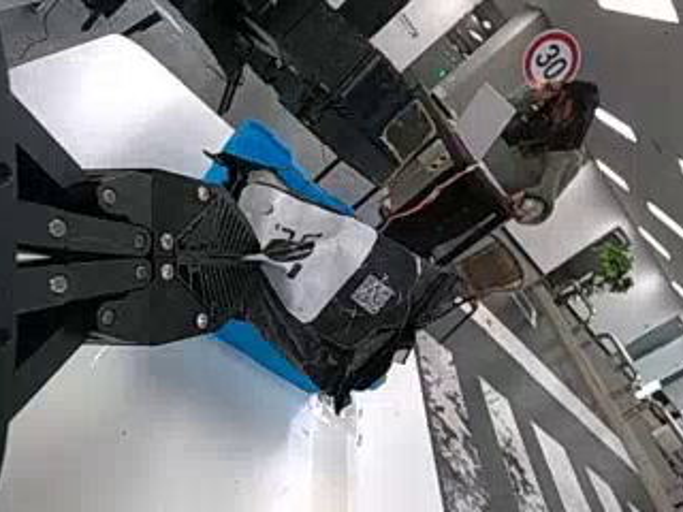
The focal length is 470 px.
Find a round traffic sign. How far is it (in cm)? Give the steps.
Position in the image: (553, 58)
Opposite edges: (523, 59), (579, 59)
Size in the image = 579 - 523 = 56 px
Physical size ≈ 41.6 cm
Distance from the camera = focal length · physical size / size in the image = 470 · 41.6 / 56 = 349.1 cm
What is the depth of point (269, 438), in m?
0.399
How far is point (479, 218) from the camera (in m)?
2.004
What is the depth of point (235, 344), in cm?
42.6
